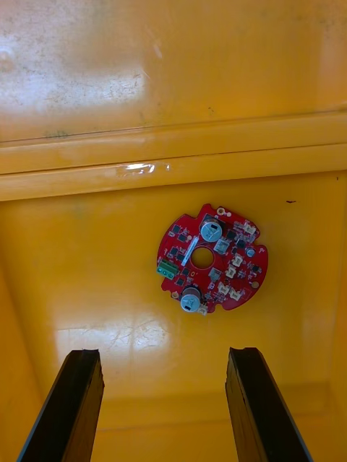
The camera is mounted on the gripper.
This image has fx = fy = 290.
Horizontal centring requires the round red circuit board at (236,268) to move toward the left.
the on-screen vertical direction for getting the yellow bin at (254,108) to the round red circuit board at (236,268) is down
